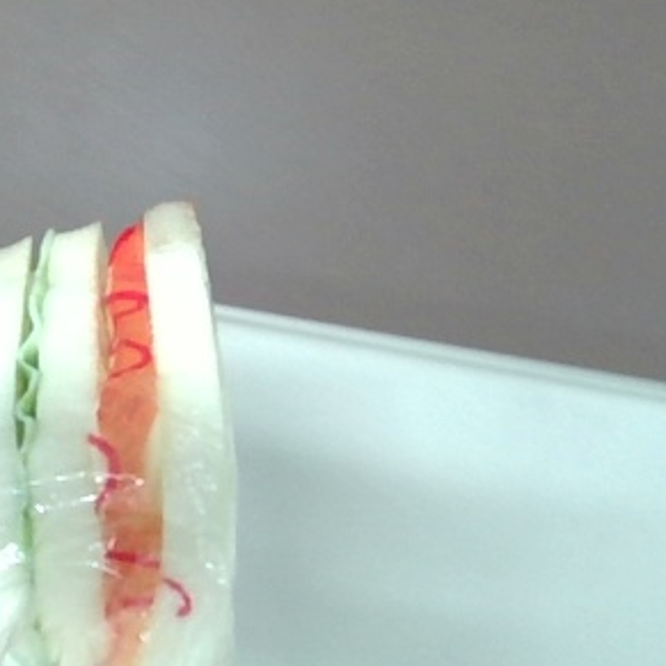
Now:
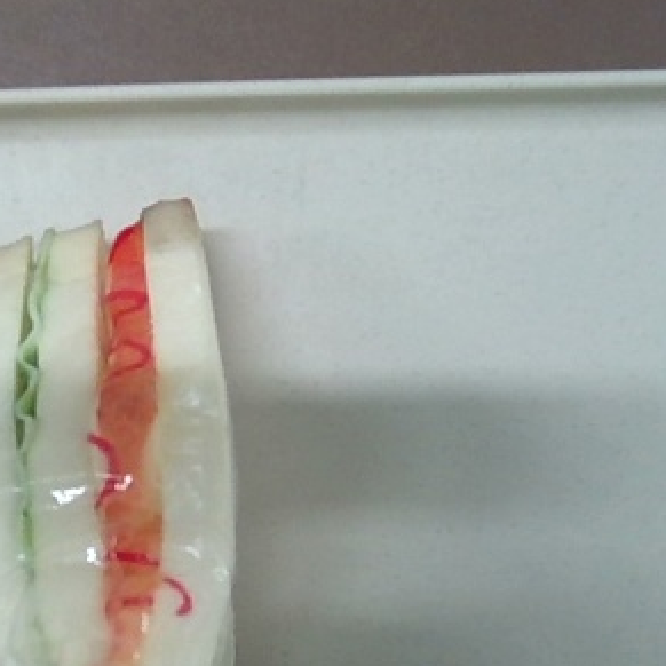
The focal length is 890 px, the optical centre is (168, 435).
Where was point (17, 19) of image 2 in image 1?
[495, 313]
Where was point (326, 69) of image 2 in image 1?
[640, 370]
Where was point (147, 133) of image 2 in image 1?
[544, 382]
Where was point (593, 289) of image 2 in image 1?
out of view
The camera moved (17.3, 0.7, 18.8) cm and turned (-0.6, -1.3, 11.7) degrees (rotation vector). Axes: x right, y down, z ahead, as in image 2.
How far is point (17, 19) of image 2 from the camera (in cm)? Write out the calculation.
Same point in image 1: (495, 313)
Lens distortion: small
Without the rotation = (495, 313) rotated by (0.6, 1.3, -11.7) degrees = (486, 236)
Parallax in x = 486 − 17 = 469 px
Pixels from centre = 486 − 168 = 318 px
Depth = (focal length × move right − pixels from centre × move ahead) ÷ parallax = (890 × 17.3 − 318 × 18.8) ÷ 469 = (15397 − 5978.4) ÷ 469 = 9418.6 ÷ 469 = 20.1 cm
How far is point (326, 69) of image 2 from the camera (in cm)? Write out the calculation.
Same point in image 1: (640, 370)
Lens distortion: small
Without the rotation = (640, 370) rotated by (0.6, 1.3, -11.7) degrees = (642, 262)
Parallax in x = 642 − 326 = 316 px
Pixels from centre = 642 − 168 = 474 px
Depth = (focal length × move right − pixels from centre × move ahead) ÷ parallax = (890 × 17.3 − 474 × 18.8) ÷ 316 = (15397 − 8911.2) ÷ 316 = 6485.8 ÷ 316 = 20.5 cm
